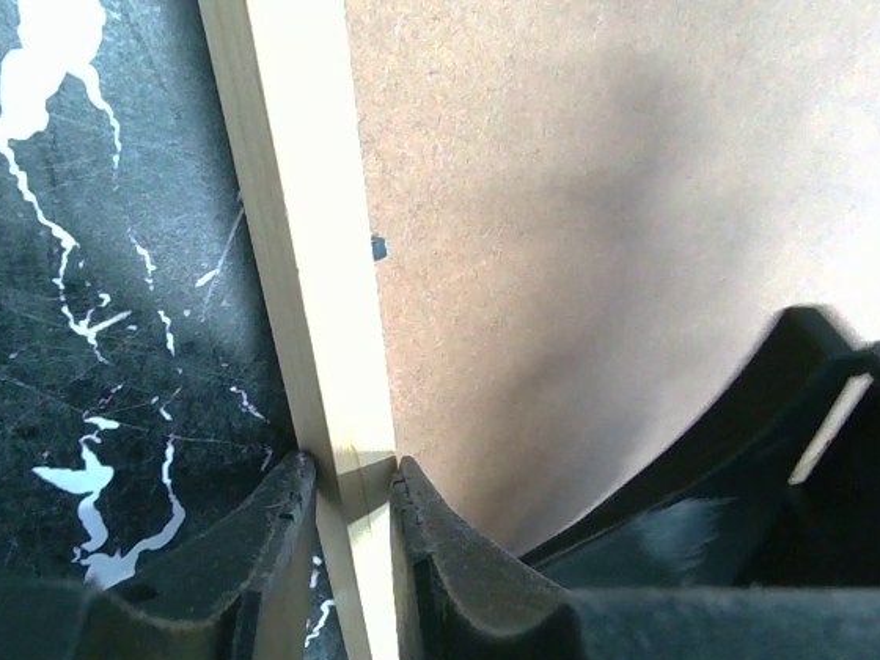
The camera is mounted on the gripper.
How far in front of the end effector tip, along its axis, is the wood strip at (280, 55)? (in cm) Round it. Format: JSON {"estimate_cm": 2}
